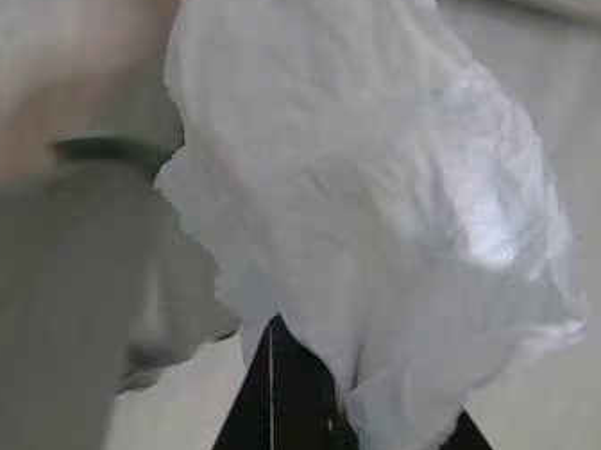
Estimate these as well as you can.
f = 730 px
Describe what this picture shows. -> A black gripper is at a crumpled, thin white sheet that looks like plastic or tissue, with blurry grey shapes and a pale surface behind it.
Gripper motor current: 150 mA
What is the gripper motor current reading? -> 150 mA
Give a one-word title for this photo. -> Crumpled
So how far away from us is the crumpled white tissue seen at (362, 177) in this picture, in centimetres? -> 9.1
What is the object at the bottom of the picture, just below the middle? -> Black gripper fingers
